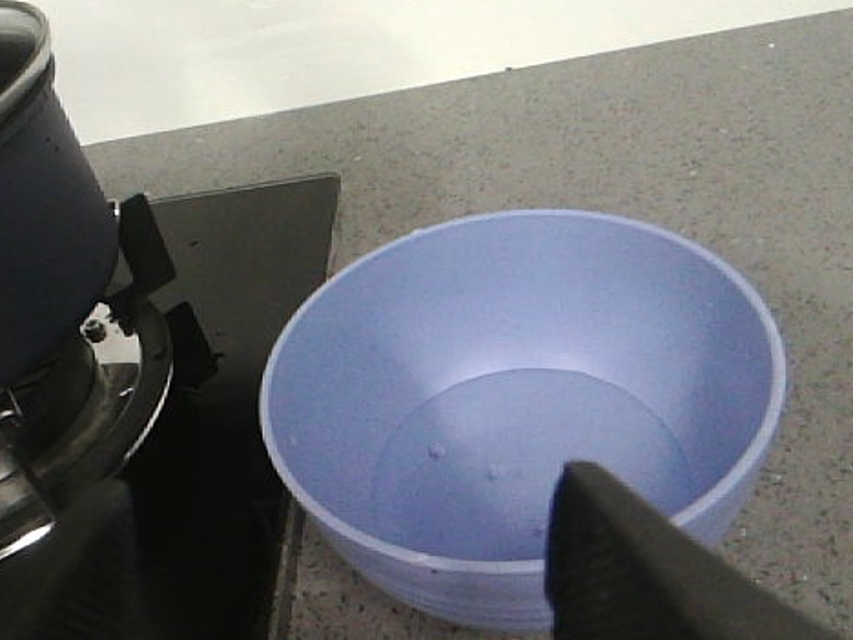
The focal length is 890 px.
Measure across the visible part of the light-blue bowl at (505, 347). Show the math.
True size ≈ 13.9 cm
Edges: (310, 515), (753, 292)
Apparent size = √((753 − 310)² + (515 − 292)²) = 496 px
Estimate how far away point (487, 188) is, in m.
0.465
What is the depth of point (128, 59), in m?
0.578
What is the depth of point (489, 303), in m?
0.327
